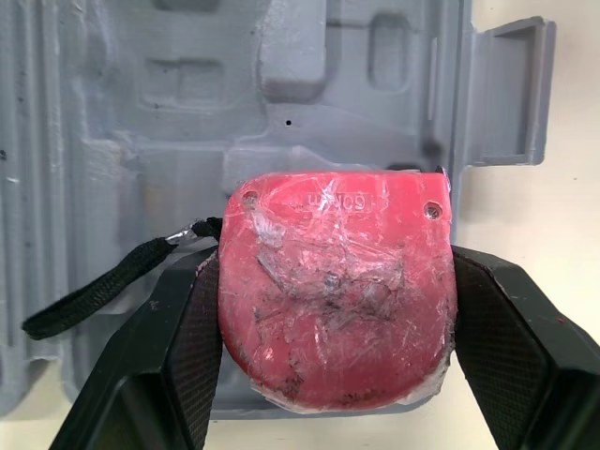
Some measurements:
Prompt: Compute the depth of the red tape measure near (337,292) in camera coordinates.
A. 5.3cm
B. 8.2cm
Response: B

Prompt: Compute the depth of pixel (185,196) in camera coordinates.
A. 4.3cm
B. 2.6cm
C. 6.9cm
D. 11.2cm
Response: D

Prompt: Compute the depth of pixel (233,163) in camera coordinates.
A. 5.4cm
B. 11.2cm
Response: B

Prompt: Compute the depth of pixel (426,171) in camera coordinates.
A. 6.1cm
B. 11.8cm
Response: B

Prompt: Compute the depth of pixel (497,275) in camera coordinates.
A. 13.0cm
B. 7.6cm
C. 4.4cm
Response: B

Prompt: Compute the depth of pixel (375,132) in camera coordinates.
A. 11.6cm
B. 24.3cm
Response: A

